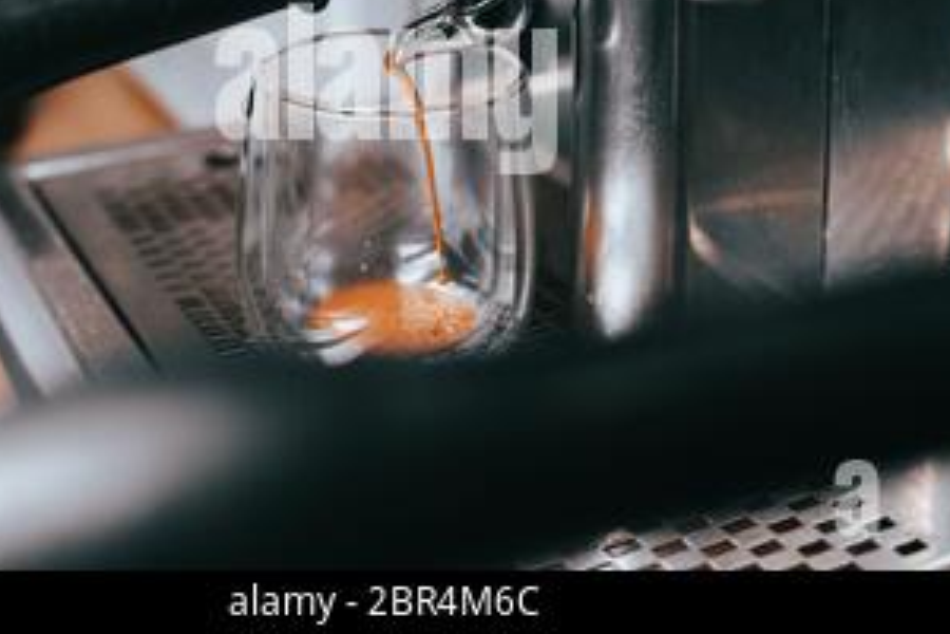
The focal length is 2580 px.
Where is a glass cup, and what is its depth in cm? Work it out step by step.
Location: (384, 201)
Edges: (381, 353), (387, 36)
Apparent size = √((387 − 381)² + (353 − 36)²) = 317 px
Actual size ≈ 7.0 cm
Distance from the camera = focal length × actual size ÷ apparent size = 2580 × 7.0 ÷ 317 = 57.0 cm
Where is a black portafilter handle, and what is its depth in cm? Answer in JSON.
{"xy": [4, 42], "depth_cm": 49.0}
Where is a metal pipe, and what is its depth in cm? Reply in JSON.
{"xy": [625, 137], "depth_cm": 58.6}
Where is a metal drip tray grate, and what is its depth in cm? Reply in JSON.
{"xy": [175, 315], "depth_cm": 63.5}
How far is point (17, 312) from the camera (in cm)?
65.5
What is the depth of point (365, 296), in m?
0.572
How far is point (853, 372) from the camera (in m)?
0.414
